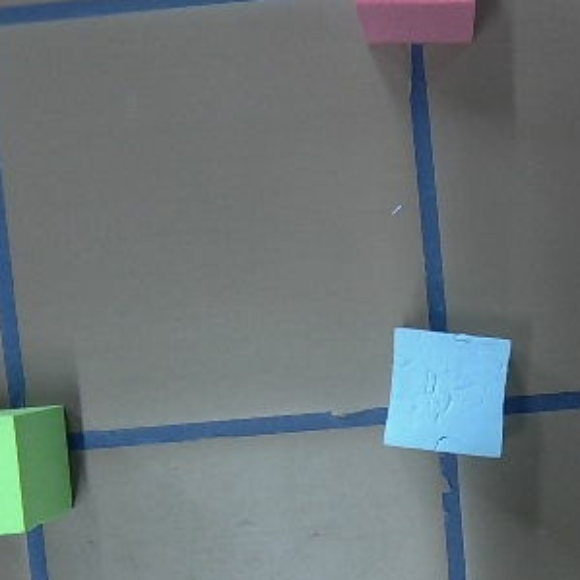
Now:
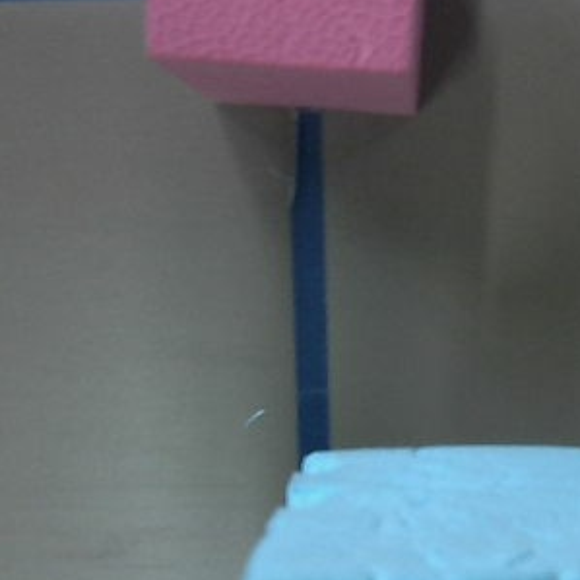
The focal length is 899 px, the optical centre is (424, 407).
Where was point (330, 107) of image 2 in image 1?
[428, 41]
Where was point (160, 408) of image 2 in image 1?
[342, 209]
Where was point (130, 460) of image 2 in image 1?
[327, 240]
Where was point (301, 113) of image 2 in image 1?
[412, 46]
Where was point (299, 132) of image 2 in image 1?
[411, 56]
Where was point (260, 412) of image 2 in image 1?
[397, 208]
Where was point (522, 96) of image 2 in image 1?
[526, 29]
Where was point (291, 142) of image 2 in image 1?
[407, 62]
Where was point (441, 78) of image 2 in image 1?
[483, 23]
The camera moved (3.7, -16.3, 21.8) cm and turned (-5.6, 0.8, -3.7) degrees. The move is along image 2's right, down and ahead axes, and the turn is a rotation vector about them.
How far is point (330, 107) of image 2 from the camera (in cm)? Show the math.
In image 1: (428, 41)
Lens distortion: small
With the camera's turn undone = (428, 41) rotated by (5.6, -0.8, 3.7) degrees = (443, -65)
Shift in y = -65 - 107 = -172 px
Pixels from centre = -65 - 407 = -472 px
Depth = (focal length * move down - pixels from centre * move ahead) / shift = (899 * (-16.3) - (-472) * 21.8) / (-172) = (-14653.7 - (-10289.6)) / (-172) = -4364.1 / (-172) = 25.4 cm
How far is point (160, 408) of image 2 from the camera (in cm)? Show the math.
In image 1: (342, 209)
Lens distortion: small
With the camera's turn undone = (342, 209) rotated by (5.6, -0.8, 3.7) degrees = (343, 109)
Shift in y = 109 - 408 = -299 px
Pixels from centre = 109 - 407 = -298 px
Depth = (focal length * move down - pixels from centre * move ahead) / shift = (899 * (-16.3) - (-298) * 21.8) / (-299) = (-14653.7 - (-6496.4)) / (-299) = -8157.3 / (-299) = 27.3 cm
